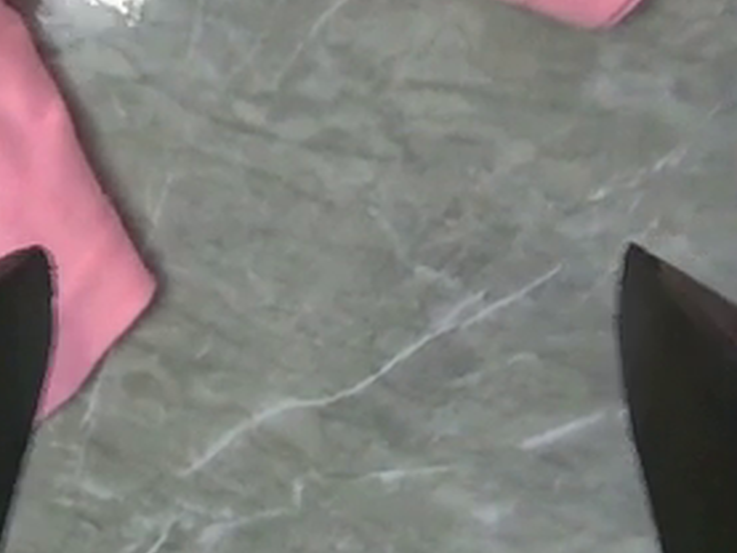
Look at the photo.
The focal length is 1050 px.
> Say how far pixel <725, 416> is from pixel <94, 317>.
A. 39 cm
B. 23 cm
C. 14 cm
B.
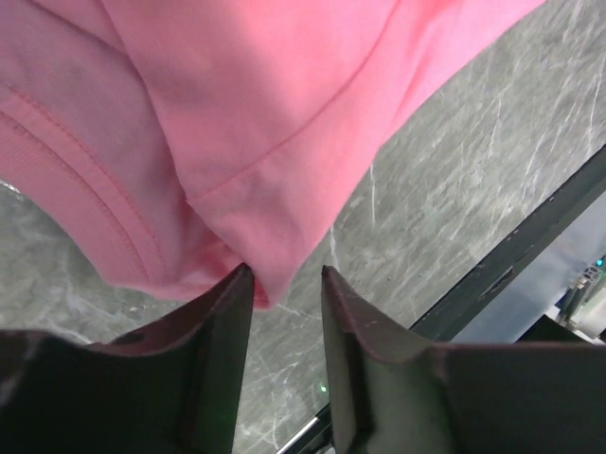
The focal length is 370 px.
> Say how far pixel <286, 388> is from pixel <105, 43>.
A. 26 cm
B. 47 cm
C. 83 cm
A.
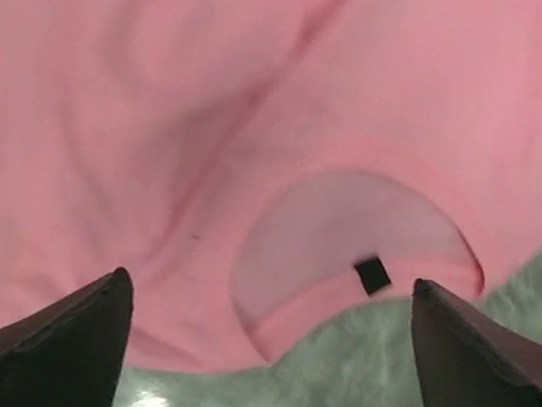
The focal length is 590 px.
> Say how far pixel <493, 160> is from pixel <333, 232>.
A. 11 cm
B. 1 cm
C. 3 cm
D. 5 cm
A.
